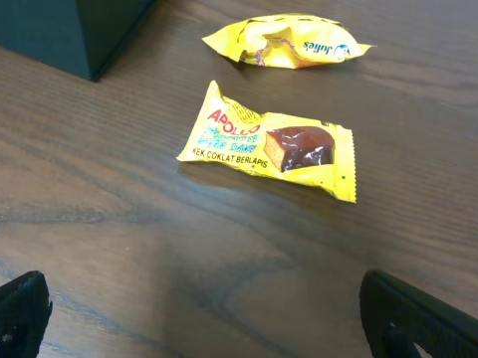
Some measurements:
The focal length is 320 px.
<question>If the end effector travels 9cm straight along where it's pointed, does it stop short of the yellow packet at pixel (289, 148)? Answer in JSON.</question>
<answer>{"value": true}</answer>
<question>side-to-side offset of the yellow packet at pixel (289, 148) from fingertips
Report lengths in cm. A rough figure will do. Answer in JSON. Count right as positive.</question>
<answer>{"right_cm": 5}</answer>
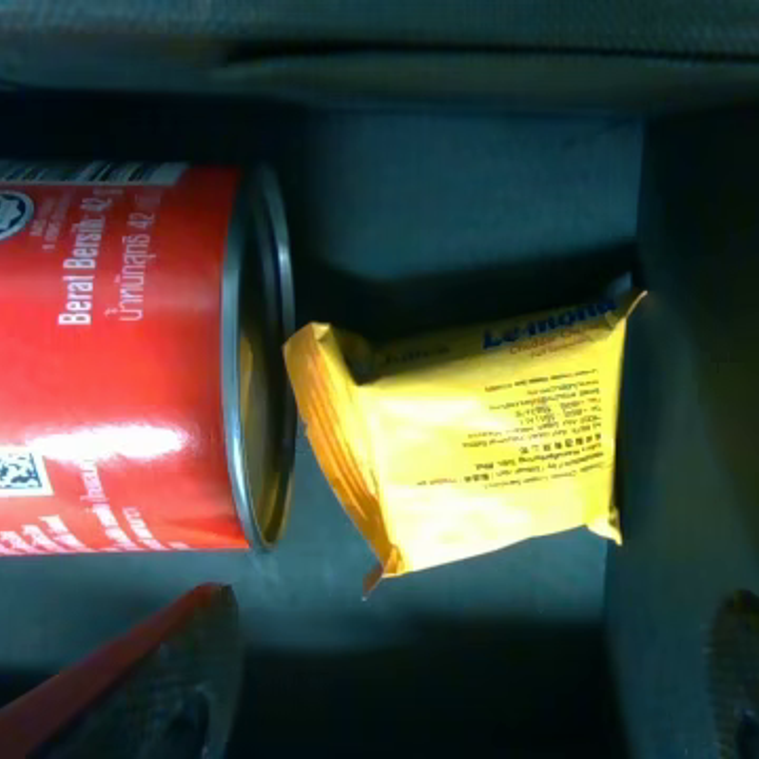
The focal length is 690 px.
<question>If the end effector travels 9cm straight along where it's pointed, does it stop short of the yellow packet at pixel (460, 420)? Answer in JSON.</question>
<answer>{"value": false}</answer>
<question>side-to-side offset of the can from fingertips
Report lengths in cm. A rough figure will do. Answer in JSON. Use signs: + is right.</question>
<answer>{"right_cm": -5}</answer>
